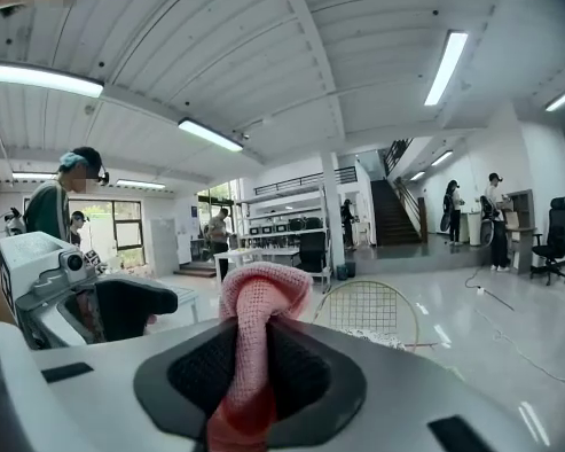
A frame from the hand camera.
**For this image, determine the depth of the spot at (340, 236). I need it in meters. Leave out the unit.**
3.52

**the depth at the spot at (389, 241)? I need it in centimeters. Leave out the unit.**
496

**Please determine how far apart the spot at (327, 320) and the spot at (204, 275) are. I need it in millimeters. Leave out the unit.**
3410

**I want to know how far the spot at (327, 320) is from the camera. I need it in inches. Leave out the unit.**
75

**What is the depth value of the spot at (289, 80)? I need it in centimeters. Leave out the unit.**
180

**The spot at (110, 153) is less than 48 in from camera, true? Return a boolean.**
False

